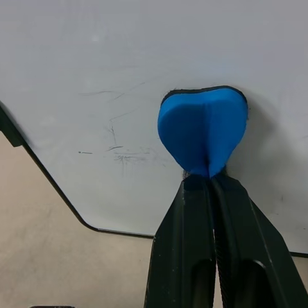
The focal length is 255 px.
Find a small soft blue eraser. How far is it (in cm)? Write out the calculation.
Pixel: (202, 131)
Opposite edges: (157, 125), (243, 134)
Apparent span = sqrt((243 - 157)**2 + (134 - 125)**2) = 86 px
Real span ~ 2.7 cm
Depth = focal length * real span / apparent span = 255 * 2.7 / 86 = 8.0 cm
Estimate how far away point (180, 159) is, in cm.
8.6
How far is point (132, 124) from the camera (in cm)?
10.5
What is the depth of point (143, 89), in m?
0.09
